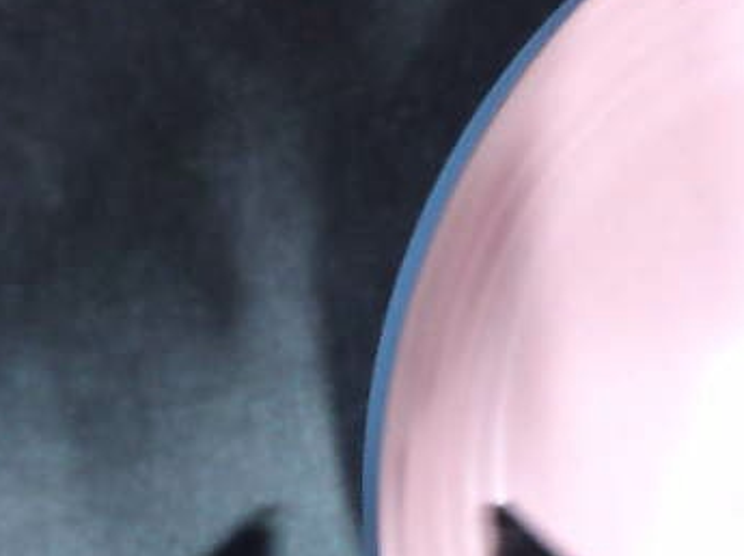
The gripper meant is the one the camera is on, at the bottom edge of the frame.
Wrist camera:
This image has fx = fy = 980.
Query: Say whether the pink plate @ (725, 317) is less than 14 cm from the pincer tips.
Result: Yep
